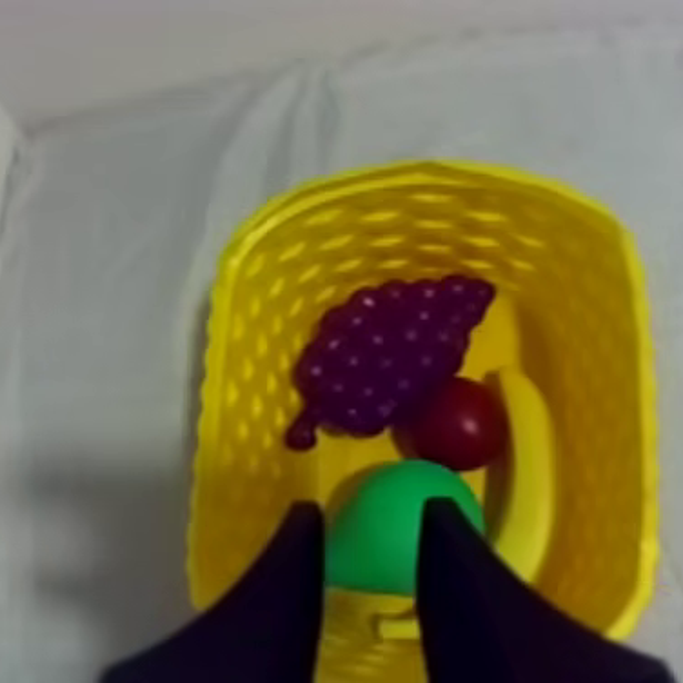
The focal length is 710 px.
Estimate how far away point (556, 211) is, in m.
0.318
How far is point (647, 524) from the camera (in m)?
0.265
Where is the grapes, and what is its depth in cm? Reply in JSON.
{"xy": [389, 355], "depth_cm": 36.5}
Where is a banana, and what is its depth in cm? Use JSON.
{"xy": [529, 475], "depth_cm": 33.0}
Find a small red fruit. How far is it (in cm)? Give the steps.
Location: (456, 422)
Edge pixels: (429, 398), (491, 460)
Apparent size = √((491 − 429)² + (460 − 398)²) = 88 px
True size ≈ 4.4 cm
Distance = focal length × true size ÷ apparent size = 710 × 4.4 ÷ 88 = 35.5 cm
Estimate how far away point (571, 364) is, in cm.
34.9
